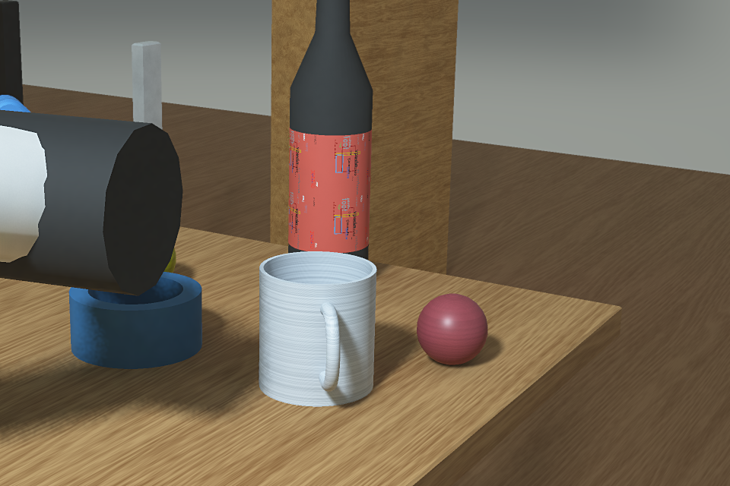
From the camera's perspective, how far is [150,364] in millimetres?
1012

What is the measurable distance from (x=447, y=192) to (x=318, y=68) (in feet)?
8.238

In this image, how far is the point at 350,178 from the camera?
3.862 ft

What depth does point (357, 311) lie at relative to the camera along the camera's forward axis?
3.087 ft

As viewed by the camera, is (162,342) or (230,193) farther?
(230,193)

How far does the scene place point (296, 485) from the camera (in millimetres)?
824

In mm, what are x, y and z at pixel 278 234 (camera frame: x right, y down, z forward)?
(-213, -22, 3203)

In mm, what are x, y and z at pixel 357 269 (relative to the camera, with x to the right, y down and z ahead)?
(-6, 20, 994)

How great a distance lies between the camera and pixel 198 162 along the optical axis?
5216 millimetres

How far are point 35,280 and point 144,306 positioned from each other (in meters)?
0.223

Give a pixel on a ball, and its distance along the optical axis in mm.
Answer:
[452,329], 1005 mm

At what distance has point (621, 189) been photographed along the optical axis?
495.5cm

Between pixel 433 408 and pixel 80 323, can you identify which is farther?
pixel 80 323

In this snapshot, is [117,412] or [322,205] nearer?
[117,412]

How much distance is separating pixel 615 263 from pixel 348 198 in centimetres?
290.9

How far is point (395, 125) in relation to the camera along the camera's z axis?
3303 millimetres

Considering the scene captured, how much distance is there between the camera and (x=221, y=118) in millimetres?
6187

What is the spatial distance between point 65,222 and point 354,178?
47.3cm
